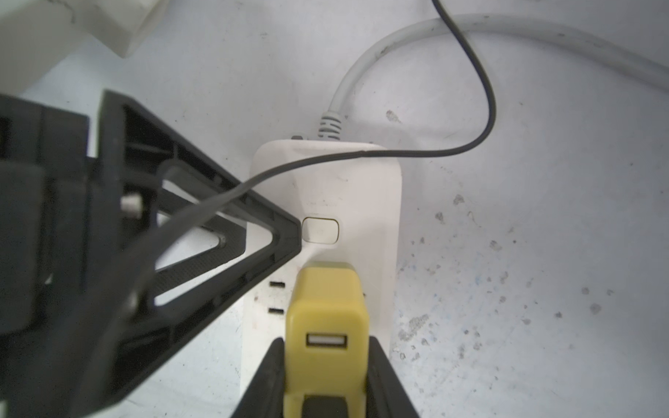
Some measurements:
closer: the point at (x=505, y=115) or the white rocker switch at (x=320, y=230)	The white rocker switch at (x=320, y=230).
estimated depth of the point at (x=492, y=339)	14.2 centimetres.
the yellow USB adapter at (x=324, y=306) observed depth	7.4 centimetres.
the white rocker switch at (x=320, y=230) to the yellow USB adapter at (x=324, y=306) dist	4.5 centimetres.
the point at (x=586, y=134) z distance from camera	13.5 centimetres.
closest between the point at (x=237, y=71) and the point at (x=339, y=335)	The point at (x=339, y=335).
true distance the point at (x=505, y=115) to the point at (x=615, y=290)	10.5 centimetres.
